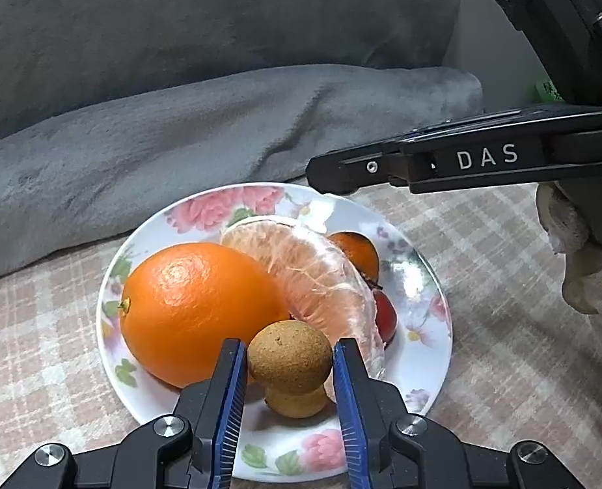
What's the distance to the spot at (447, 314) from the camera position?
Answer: 19.9 cm.
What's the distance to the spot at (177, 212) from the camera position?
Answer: 23.1 cm.
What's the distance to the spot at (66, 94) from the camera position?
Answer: 22.2 cm.
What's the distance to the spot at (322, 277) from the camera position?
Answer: 17.7 cm.
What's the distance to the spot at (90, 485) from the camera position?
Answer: 6.1 cm.
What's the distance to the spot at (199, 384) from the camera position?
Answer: 9.6 cm.
